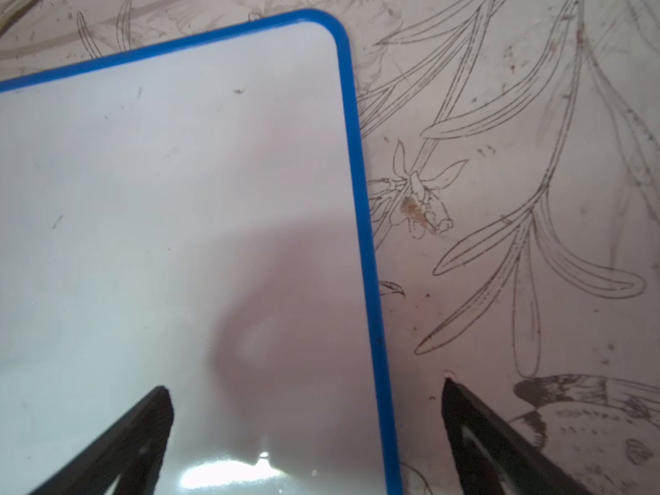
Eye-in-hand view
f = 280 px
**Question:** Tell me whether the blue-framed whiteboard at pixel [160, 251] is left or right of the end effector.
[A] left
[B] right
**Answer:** A

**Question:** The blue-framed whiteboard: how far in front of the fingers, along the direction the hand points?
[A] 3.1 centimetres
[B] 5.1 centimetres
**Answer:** B

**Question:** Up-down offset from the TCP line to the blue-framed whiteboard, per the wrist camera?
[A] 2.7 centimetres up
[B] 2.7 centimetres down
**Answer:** A

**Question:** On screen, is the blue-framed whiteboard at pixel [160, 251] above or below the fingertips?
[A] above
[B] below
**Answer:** A

